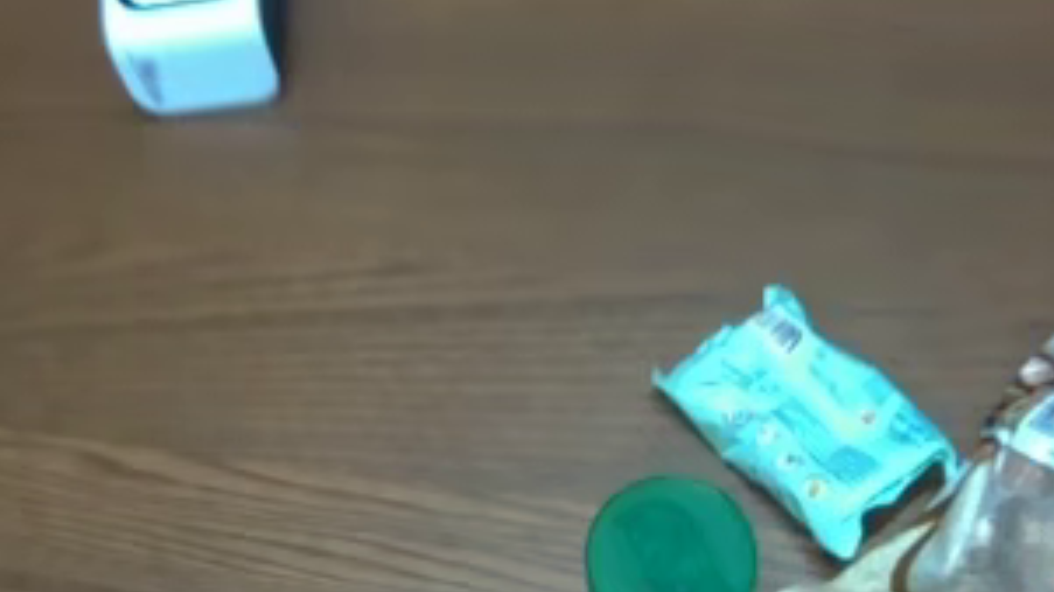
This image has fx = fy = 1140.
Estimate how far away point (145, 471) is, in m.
0.580
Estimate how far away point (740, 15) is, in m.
0.626
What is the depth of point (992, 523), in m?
0.468
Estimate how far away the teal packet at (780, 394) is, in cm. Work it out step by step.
Real size ≈ 11.5 cm
Edges: (718, 331), (893, 507)
Apparent size = √((893 − 718)² + (507 − 331)²) = 248 px
Depth = focal length × real size ÷ apparent size = 1140 × 11.5 ÷ 248 = 52.9 cm
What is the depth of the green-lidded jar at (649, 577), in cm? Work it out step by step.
Real size ≈ 6.2 cm
Edges: (586, 577), (754, 577)
Apparent size = 754 − 586 = 168 px
Depth = focal length × real size ÷ apparent size = 1140 × 6.2 ÷ 168 = 42.1 cm
